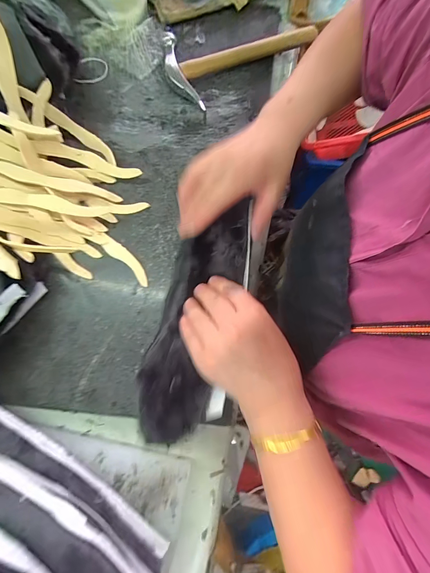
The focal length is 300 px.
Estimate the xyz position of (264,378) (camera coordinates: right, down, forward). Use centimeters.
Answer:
(4.1, 7.6, 24.9)

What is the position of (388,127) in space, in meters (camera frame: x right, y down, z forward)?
(0.150, -0.137, 0.260)

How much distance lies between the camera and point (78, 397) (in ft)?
1.20

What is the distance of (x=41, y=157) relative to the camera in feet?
1.26

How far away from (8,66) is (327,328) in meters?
0.45

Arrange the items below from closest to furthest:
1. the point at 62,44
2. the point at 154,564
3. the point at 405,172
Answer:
the point at 405,172
the point at 154,564
the point at 62,44

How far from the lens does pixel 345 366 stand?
0.849ft

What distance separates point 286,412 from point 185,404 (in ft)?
0.30

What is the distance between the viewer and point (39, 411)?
0.38m

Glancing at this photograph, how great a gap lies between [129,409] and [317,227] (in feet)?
0.99

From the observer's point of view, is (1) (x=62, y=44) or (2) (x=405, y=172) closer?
(2) (x=405, y=172)

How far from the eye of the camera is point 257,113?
0.45 m

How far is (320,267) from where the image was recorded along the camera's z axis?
0.30 meters

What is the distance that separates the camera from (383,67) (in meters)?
0.28

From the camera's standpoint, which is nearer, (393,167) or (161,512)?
(393,167)

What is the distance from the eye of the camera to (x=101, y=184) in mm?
419

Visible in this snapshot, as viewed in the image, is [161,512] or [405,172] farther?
[161,512]

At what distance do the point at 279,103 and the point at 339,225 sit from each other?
147 mm

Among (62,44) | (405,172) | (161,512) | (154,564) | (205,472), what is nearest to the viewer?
(405,172)

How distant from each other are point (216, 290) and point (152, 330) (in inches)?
5.04

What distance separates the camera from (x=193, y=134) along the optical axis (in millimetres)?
441

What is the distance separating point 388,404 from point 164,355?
201mm

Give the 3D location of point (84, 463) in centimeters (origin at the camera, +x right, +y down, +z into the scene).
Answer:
(-14.7, 19.9, 33.8)
